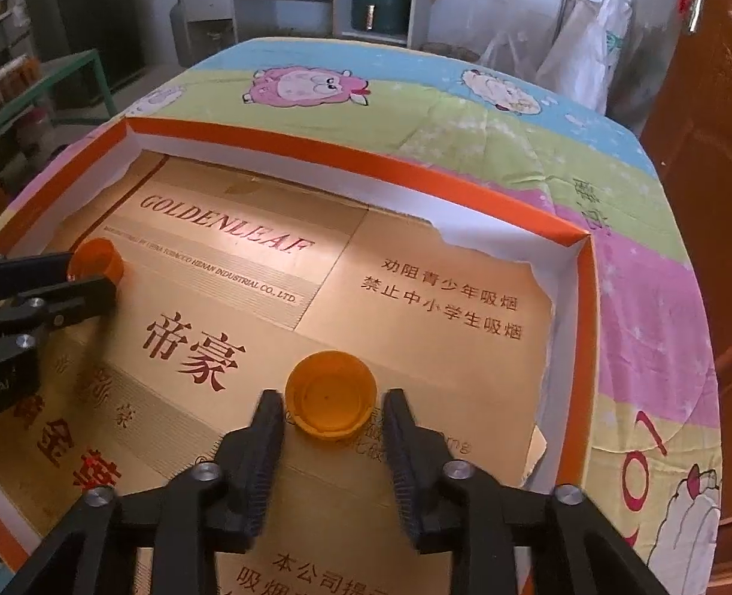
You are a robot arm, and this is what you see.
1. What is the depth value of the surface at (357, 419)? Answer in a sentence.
The surface at (357, 419) has a depth from the camera of 118 mm.
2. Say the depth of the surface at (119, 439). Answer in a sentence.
In this image, the depth of the surface at (119, 439) is roughly 112 mm.
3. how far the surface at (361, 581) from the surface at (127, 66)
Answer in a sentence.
distance from the surface at (361, 581) to the surface at (127, 66) is roughly 2917 mm
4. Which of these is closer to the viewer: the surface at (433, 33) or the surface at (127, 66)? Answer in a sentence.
When the surface at (433, 33) and the surface at (127, 66) are compared by distance to the camera, the closer is the surface at (433, 33).
